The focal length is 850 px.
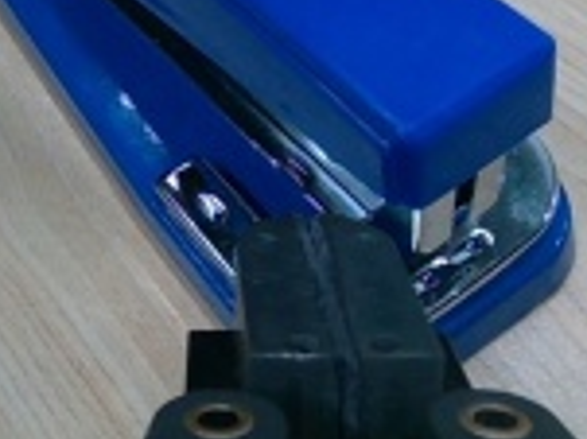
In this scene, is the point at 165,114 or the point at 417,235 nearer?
the point at 417,235

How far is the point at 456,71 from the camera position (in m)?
0.094

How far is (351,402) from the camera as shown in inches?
2.49

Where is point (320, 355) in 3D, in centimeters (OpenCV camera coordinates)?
(0.2, 1.0, 6.3)

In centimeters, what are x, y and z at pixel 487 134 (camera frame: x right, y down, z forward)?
(2.1, -1.0, 9.6)

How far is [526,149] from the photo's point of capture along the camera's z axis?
0.442 ft

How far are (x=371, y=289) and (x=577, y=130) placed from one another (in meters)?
0.096

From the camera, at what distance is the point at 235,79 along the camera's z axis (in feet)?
0.426

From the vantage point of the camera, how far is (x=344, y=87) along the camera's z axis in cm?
9.5

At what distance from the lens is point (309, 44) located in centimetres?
9.9

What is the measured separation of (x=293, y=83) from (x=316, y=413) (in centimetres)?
5.0

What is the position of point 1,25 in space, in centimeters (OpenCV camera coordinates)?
(-6.5, -4.3, 18.3)

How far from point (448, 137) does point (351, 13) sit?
0.020 metres

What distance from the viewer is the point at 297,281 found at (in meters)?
0.078

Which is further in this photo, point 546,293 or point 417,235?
point 546,293

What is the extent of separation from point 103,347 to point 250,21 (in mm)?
64

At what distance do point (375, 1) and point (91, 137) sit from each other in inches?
2.91

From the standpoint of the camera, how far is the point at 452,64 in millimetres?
95

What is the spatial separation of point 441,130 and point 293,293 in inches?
1.08

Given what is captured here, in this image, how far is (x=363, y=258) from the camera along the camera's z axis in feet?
0.271
